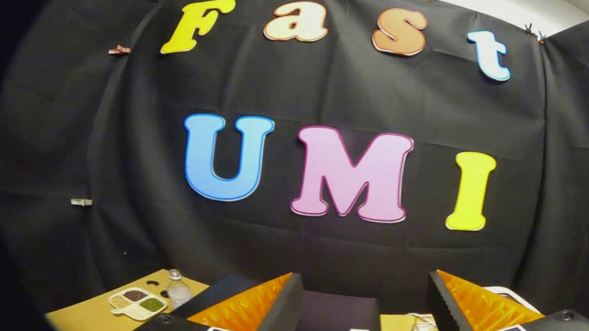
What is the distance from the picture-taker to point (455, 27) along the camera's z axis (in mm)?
739

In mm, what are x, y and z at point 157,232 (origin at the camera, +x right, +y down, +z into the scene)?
(-538, 274, 856)

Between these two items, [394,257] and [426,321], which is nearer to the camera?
[426,321]

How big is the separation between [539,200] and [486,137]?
0.385 metres

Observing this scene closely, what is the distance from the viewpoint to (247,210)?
815 millimetres

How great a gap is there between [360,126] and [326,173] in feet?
0.649

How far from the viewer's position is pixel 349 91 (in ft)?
2.571

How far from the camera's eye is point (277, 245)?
31.16 inches

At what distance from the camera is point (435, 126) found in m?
0.731

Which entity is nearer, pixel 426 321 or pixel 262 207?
pixel 426 321

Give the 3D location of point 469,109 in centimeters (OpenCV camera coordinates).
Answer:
(57.9, -22.8, 71.5)

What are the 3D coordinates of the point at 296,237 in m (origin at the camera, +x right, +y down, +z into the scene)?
(-0.001, 0.256, 0.781)

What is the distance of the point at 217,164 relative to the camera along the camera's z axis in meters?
0.839

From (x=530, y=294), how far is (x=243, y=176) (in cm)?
120.6

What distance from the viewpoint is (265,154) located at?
0.814m

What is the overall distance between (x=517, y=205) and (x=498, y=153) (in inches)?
9.51

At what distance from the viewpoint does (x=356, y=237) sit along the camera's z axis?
0.747m

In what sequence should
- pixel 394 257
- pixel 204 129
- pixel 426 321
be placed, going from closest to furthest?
pixel 426 321 → pixel 394 257 → pixel 204 129

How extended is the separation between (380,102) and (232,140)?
496 millimetres

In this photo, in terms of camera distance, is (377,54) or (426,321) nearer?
(426,321)

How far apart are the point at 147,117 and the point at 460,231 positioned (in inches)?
48.78

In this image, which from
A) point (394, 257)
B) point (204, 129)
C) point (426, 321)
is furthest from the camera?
point (204, 129)

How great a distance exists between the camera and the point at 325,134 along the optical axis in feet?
2.574
